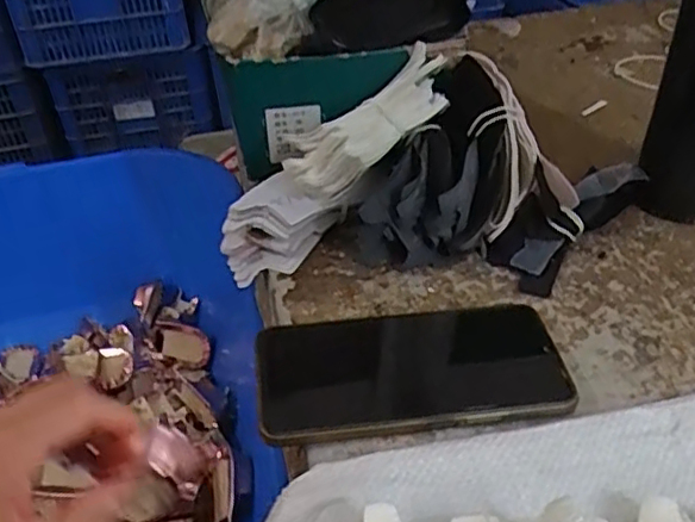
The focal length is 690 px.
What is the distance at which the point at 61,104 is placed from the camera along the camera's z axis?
5.932ft

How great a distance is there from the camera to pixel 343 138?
17.33 inches

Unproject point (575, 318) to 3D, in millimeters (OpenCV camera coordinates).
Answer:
(137, 35, 416)

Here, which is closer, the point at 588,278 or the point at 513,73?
the point at 588,278

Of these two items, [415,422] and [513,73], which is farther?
[513,73]

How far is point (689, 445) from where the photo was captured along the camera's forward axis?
1.112 feet

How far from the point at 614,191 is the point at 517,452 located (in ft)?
0.742

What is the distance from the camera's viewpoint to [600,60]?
714 millimetres

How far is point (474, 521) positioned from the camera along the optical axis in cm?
28.5

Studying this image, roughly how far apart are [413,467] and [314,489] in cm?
4.7

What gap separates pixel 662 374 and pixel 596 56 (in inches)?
17.55

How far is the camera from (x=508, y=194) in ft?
1.472

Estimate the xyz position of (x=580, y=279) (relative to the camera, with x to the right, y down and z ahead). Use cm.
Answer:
(14.9, 1.2, 44.4)

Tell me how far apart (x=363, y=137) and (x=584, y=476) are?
0.240m

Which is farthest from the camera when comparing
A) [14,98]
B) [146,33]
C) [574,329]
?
[146,33]

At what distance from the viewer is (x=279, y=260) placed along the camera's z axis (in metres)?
0.465

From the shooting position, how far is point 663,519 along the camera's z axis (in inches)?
11.60

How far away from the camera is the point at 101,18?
1.834 metres

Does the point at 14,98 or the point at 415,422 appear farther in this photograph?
the point at 14,98

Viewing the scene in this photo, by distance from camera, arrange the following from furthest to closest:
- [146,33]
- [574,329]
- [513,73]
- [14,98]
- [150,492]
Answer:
[146,33] → [14,98] → [513,73] → [574,329] → [150,492]

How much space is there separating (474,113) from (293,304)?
178 millimetres

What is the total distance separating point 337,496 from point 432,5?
1.208 ft

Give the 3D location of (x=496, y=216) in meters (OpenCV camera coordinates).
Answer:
(0.096, -0.029, 0.448)
